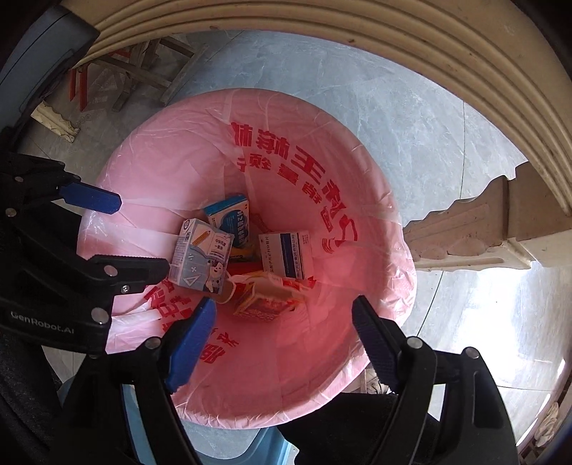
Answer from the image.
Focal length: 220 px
Input: Work out how far the spot at (299, 429) is from the spot at (201, 260). In millimetres, please. Number only.
Output: 252
Input: closer one? the spot at (201, 260) / the spot at (233, 392)
Output: spot at (233, 392)
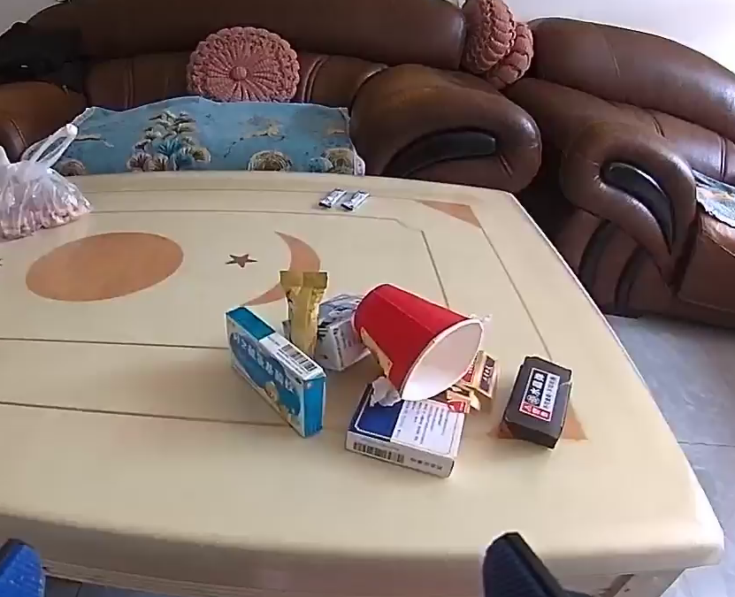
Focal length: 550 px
Input: Work out how far the spot at (469, 555) is from the spot at (608, 397). In millimetres, please. Number only.
Output: 257
Input: closer one? the spot at (111, 110) / the spot at (389, 483)
Output: spot at (389, 483)
